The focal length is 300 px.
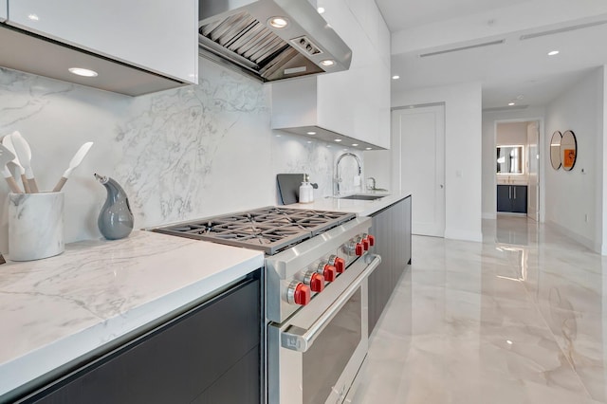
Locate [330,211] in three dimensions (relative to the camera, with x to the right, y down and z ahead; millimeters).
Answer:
(150, 55, 1675)

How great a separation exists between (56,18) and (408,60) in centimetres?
401

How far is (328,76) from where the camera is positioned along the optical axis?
1876 millimetres

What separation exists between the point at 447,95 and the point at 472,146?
3.16ft

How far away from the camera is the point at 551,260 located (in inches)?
147

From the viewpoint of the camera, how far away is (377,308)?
2.01 m

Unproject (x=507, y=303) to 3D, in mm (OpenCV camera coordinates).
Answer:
(1691, 836, 2504)

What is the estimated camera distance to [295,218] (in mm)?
1423

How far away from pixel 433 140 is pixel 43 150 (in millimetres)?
5364

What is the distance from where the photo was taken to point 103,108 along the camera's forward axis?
1046 mm

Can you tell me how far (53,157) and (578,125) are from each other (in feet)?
21.4

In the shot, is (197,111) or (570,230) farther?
(570,230)

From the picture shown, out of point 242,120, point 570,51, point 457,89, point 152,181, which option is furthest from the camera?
point 457,89

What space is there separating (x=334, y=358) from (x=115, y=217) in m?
0.94

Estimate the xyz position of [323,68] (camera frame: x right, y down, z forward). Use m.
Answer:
(0.10, -0.67, 1.52)

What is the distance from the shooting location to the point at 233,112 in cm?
160

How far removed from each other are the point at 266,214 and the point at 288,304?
29.6 inches

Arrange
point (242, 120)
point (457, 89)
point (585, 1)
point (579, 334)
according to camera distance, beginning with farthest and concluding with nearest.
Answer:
point (457, 89) > point (585, 1) > point (579, 334) > point (242, 120)

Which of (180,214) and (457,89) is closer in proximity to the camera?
(180,214)

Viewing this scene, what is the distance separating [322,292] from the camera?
40.9 inches

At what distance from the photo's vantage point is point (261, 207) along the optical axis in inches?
72.5

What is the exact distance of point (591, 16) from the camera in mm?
2770

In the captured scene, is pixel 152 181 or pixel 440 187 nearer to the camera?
pixel 152 181
